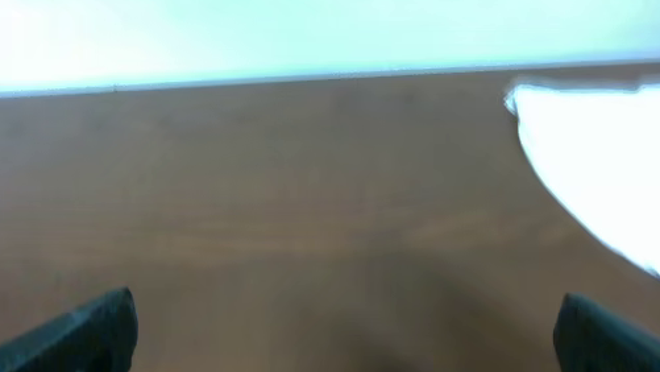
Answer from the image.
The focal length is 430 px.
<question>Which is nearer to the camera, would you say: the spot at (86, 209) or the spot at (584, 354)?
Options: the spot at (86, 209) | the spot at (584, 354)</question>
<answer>the spot at (584, 354)</answer>
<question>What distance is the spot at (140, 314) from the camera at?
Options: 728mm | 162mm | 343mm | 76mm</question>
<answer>343mm</answer>
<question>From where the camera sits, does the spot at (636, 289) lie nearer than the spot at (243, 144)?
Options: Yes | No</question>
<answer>Yes</answer>
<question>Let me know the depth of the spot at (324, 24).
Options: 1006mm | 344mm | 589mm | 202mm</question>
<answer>589mm</answer>
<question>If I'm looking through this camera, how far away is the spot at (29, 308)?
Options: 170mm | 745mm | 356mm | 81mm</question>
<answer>356mm</answer>
